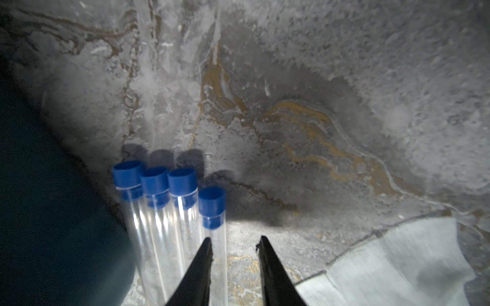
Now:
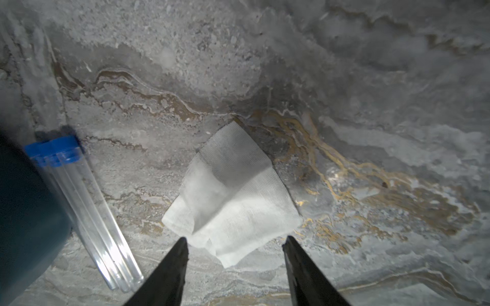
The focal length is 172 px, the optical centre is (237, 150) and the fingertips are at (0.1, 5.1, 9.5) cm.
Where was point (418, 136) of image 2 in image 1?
out of view
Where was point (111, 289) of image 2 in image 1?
out of view
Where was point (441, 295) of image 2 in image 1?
out of view
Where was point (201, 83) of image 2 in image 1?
[426, 161]
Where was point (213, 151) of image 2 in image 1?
[403, 241]
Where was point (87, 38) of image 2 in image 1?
[288, 52]
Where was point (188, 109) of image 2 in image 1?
[390, 184]
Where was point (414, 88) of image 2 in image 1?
out of view
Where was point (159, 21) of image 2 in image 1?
[413, 70]
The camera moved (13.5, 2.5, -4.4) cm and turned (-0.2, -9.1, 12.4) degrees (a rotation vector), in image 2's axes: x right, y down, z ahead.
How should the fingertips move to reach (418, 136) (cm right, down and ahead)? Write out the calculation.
Match in image 1: out of view, so can't triangulate
Depth by eye ≈ 10.2 cm
Right of the camera = (x - centre x) * depth / focal length = (418 - 237) * 10.2 / 172 = 10.7 cm
Down from the camera = (y - centre y) * depth / focal length = (136 - 150) * 10.2 / 172 = -0.8 cm
From the fingertips = (right, down, depth) - fingertips = (10.7, -0.8, 10.2) - (0.1, 5.1, 9.5) = (10.6, -5.9, 0.7) cm
Is that point where the fingertips would close? no
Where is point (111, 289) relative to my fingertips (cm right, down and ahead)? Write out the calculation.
Match in image 1: out of view, so can't triangulate
Depth by eye ≈ 19.1 cm
Right of the camera ≈ -14.1 cm
Down from the camera ≈ 14.5 cm
From the fingertips = (right, down, depth) - fingertips = (-14.1, 14.5, 19.1) - (0.1, 5.1, 9.5) = (-14.2, 9.4, 9.6) cm
Is that point where the fingertips would close? no
